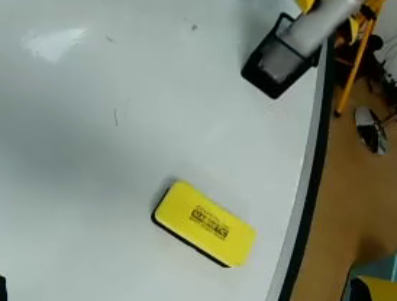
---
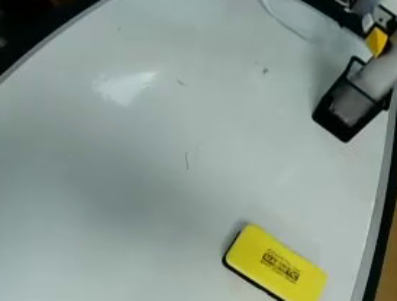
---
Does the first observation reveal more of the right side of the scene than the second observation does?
Yes.
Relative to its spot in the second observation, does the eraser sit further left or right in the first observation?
Left.
